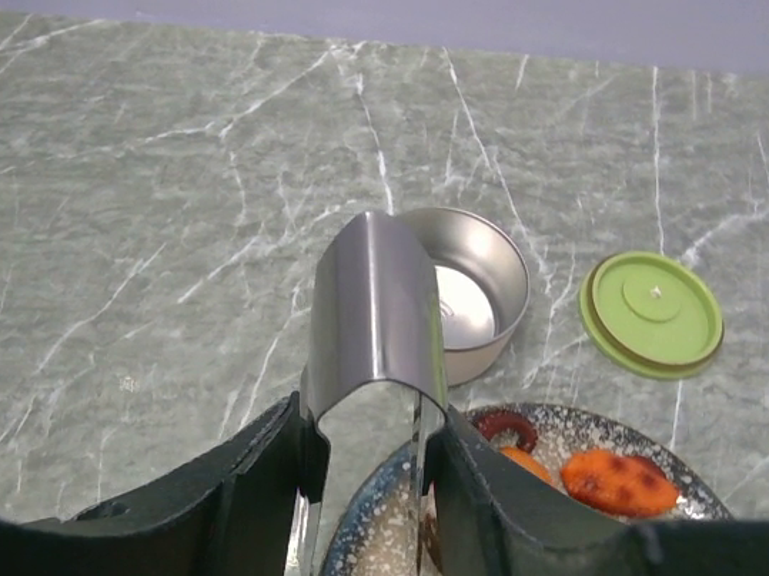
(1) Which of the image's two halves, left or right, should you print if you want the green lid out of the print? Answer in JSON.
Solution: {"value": "left"}
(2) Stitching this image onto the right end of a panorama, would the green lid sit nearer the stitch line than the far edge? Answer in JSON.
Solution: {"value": "no"}
